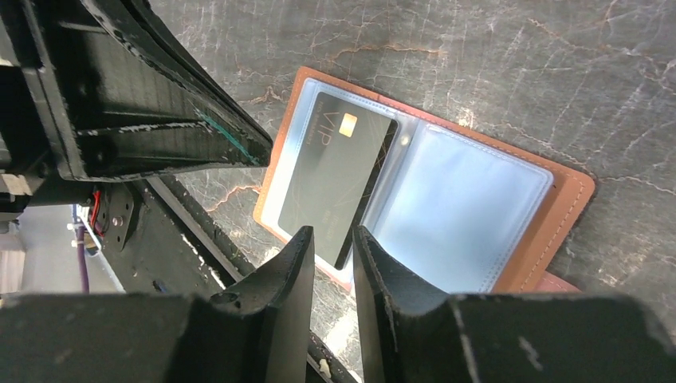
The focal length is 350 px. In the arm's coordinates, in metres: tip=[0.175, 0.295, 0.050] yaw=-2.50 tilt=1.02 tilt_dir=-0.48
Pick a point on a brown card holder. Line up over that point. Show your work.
Brown card holder: pixel (571, 191)
Spot straight below the gripper: (379, 224)
Offset right in the picture: about 0.085 m
Offset up in the picture: about 0.018 m
Picture right, in the arm's axes = (cos(yaw), sin(yaw)) = (cos(-2.50), sin(-2.50)) = (-0.801, -0.598)
Picture up, in the arm's axes = (-sin(yaw), cos(yaw)) = (0.598, -0.801)
Move = offset right * picture right + offset up * picture up = 0.085 * (-0.801, -0.598) + 0.018 * (0.598, -0.801) = (-0.057, -0.065) m
New position = tip + move = (0.175, 0.295) + (-0.057, -0.065) = (0.118, 0.230) m
Length of the move = sqrt((-0.057)^2 + (-0.065)^2) = 0.086 m
Lined up before moving (within 0.02 m)? 0.086 >= 0.02, so no
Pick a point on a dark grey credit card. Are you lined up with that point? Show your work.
Dark grey credit card: pixel (348, 133)
Spot straight below the gripper: (379, 224)
Offset right in the picture: about -0.013 m
Offset up in the picture: about 0.048 m
Picture right, in the arm's axes = (cos(yaw), sin(yaw)) = (cos(-2.50), sin(-2.50)) = (-0.801, -0.598)
Picture up, in the arm's axes = (-sin(yaw), cos(yaw)) = (0.598, -0.801)
Move = offset right * picture right + offset up * picture up = -0.013 * (-0.801, -0.598) + 0.048 * (0.598, -0.801) = (0.039, -0.031) m
New position = tip + move = (0.175, 0.295) + (0.039, -0.031) = (0.214, 0.264) m
Length of the move = sqrt(0.039^2 + (-0.031)^2) = 0.050 m
Lined up (within 0.02 m)? 0.050 >= 0.02, so no
